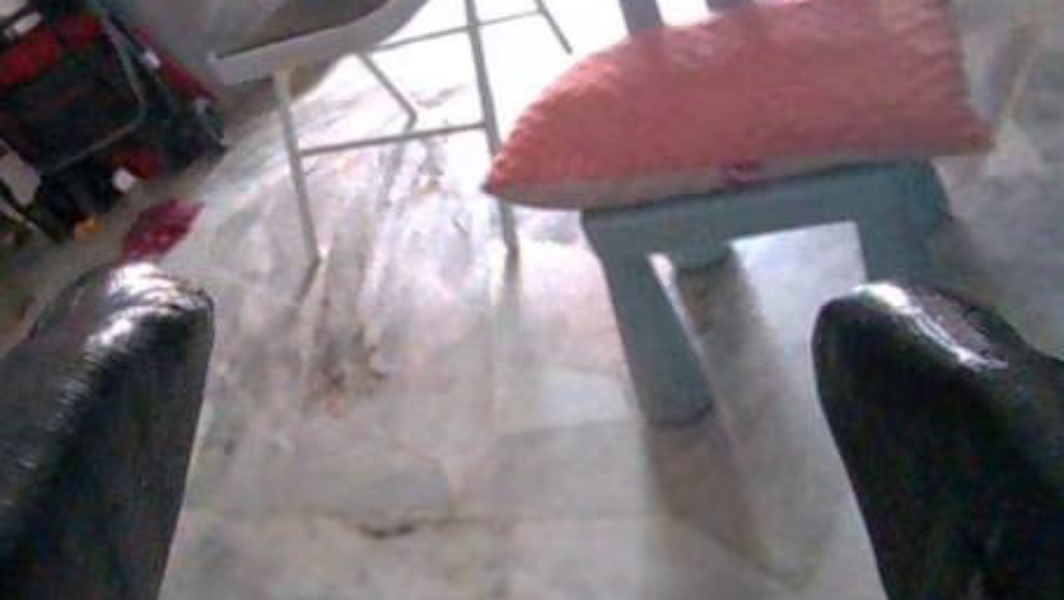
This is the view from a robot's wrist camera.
Input: Check the length of the pink pillow at (829,75).
A: 391 mm
B: 821 mm
Output: A
Input: the depth at the pink pillow at (829,75)?
A: 475 mm
B: 794 mm
Output: B
